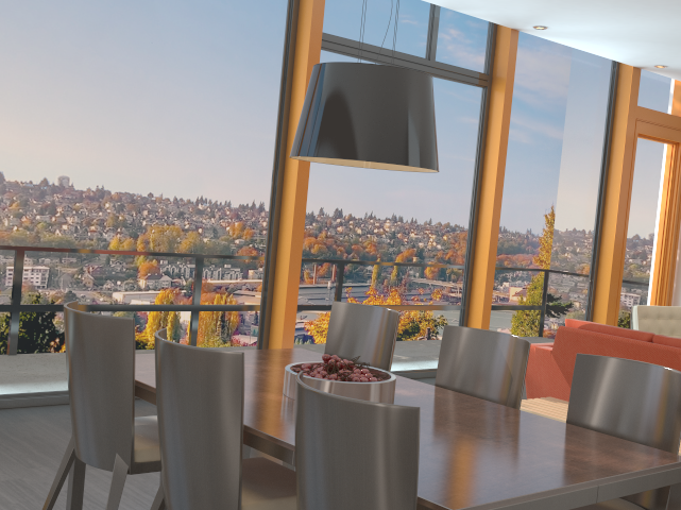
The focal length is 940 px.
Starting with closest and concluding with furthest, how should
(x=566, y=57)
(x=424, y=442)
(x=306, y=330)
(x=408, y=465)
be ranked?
(x=408, y=465), (x=424, y=442), (x=306, y=330), (x=566, y=57)

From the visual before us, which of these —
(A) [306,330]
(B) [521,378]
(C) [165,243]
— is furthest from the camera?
(A) [306,330]

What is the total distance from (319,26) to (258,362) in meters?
3.49

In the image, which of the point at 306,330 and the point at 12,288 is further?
the point at 306,330

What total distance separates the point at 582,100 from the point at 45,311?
5779 millimetres

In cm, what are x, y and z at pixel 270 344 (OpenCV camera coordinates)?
(-53, 68, 712)

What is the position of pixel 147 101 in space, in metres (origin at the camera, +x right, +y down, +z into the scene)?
(-1.28, -1.02, 6.33)

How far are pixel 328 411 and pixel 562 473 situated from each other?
2.74 feet

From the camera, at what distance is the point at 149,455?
11.6 ft

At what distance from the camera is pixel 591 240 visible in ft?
31.9

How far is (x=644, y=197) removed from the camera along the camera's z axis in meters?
10.1

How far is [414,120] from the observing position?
3.34 metres

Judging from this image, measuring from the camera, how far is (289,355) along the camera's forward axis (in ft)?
14.7

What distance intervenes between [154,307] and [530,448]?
3968mm

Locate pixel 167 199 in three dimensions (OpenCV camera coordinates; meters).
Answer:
(-1.18, -0.38, 6.50)

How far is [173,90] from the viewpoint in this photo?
21.2 feet

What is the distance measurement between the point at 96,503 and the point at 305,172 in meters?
3.30

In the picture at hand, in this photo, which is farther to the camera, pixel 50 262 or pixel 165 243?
pixel 165 243

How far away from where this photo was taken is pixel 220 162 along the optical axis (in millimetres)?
6742

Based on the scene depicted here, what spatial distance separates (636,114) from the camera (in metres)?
9.69

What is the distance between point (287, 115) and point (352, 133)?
12.5ft

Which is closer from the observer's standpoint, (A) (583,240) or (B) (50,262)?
(B) (50,262)

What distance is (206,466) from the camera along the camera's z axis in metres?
2.96
